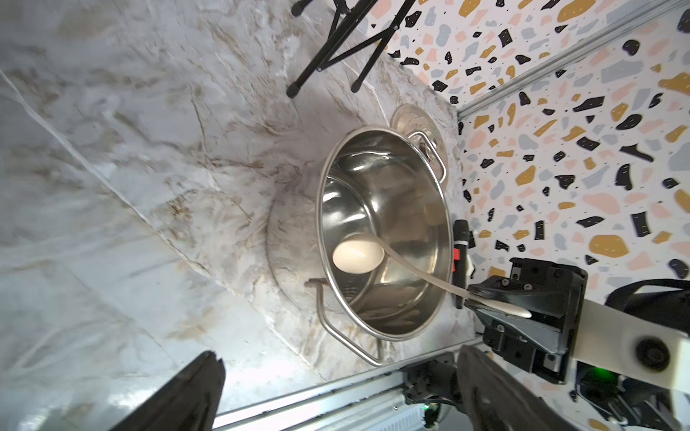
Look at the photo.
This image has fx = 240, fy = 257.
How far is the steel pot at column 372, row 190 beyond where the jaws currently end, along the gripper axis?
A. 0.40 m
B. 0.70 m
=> A
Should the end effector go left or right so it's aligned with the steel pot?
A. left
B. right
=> B
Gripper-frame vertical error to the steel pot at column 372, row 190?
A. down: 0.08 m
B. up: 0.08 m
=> A
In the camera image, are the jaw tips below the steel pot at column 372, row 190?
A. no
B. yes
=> B
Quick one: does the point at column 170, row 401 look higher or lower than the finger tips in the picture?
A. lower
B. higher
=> A
